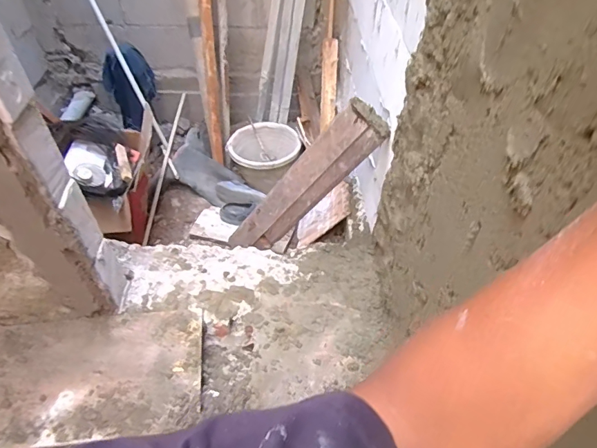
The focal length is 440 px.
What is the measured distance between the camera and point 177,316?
1142 mm

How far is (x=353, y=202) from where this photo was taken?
57.89 inches

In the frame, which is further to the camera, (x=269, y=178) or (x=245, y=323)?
(x=269, y=178)

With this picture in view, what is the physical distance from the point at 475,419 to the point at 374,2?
4.002 feet

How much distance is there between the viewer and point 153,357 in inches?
42.38

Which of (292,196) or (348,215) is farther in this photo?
(348,215)

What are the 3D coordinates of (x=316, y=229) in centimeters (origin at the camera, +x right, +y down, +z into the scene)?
(6.6, 1.9, 156.5)

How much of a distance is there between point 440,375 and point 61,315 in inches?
45.72

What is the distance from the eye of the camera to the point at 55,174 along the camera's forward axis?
876mm

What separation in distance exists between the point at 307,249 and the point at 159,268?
1.461ft

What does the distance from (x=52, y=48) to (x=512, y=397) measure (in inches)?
86.59

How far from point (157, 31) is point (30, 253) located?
121.4 cm

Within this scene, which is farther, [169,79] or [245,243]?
[169,79]

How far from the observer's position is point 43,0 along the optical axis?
1.753 m

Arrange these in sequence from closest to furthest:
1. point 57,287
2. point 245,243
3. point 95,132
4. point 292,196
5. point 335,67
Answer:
point 57,287 → point 292,196 → point 245,243 → point 95,132 → point 335,67

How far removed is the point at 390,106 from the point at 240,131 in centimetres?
82.6

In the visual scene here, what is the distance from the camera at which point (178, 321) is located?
1135 millimetres

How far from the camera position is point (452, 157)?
66.2cm

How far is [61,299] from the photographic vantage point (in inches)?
43.62

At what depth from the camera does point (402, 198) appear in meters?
0.928

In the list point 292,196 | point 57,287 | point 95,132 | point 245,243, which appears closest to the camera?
point 57,287

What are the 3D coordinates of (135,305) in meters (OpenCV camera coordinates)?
(-0.442, 0.220, 1.182)

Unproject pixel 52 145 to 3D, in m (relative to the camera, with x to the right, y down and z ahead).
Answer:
(-0.487, -0.155, 0.863)
